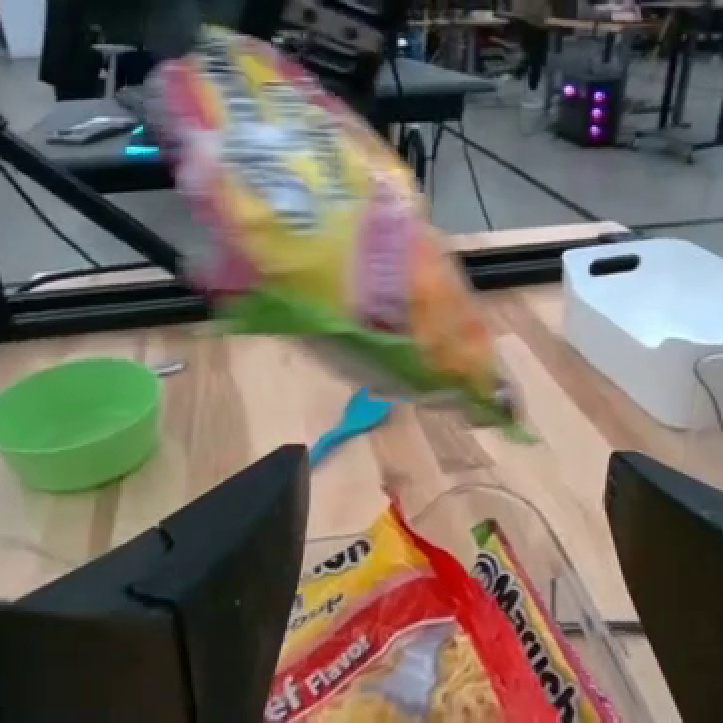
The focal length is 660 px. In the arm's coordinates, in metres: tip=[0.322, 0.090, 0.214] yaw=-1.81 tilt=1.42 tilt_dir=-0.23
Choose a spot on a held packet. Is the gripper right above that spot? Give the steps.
Held packet: at (320, 221)
Spot straight below the gripper: below the image
Gap right in the image ≈ -0.030 m
Gap up in the image ≈ 0.069 m
Image right, in the arm's axes = (cos(yaw), sin(yaw)) = (cos(-1.81), sin(-1.81)) = (-0.237, -0.972)
Image up, in the arm's axes = (-sin(yaw), cos(yaw)) = (0.972, -0.237)
Move = gap right × image right + gap up × image up = -0.030 × (-0.237, -0.972) + 0.069 × (0.972, -0.237) = (0.074, 0.013) m
Target = tip + move = (0.322, 0.090) + (0.074, 0.013) = (0.396, 0.103) m
Distance to move = √(0.074² + 0.013²) = 0.075 m
Lined up (within 0.02 m)? 0.075 ≥ 0.02, so no
